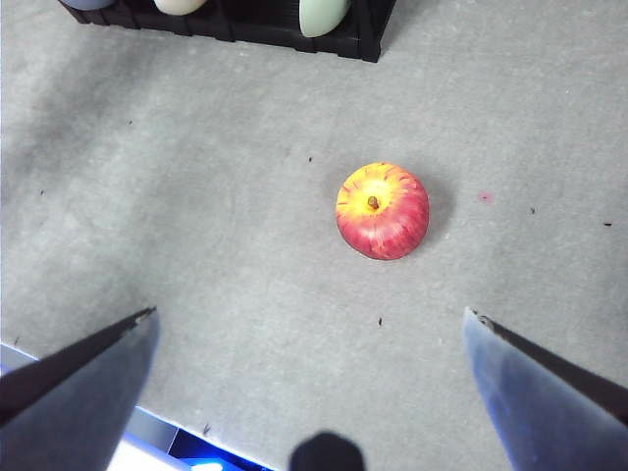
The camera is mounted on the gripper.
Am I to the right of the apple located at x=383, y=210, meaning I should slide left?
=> No.
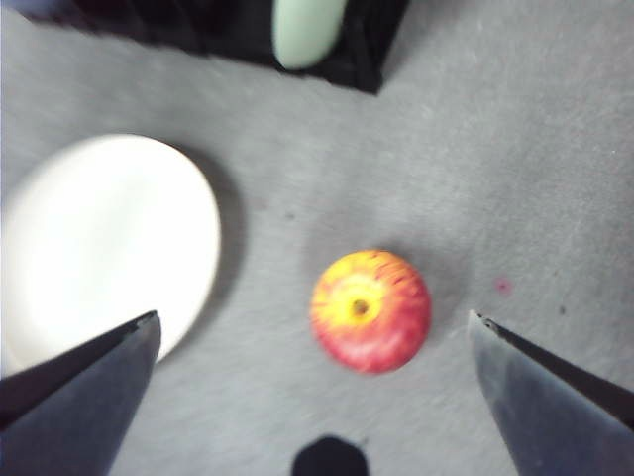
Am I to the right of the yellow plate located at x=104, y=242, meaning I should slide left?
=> Yes.
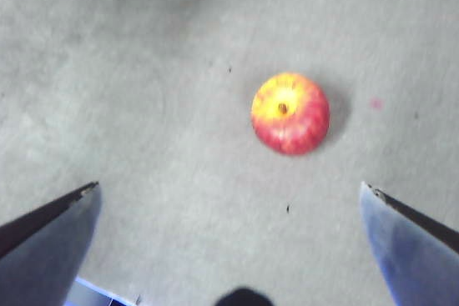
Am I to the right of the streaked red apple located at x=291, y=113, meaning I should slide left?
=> No.
